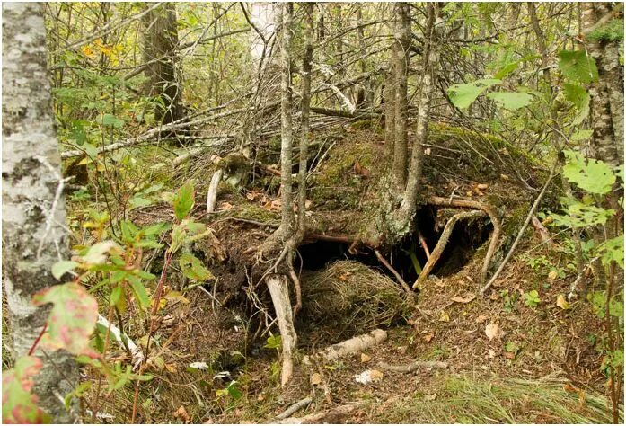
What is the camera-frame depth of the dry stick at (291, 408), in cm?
301.0
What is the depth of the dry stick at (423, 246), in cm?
439.1
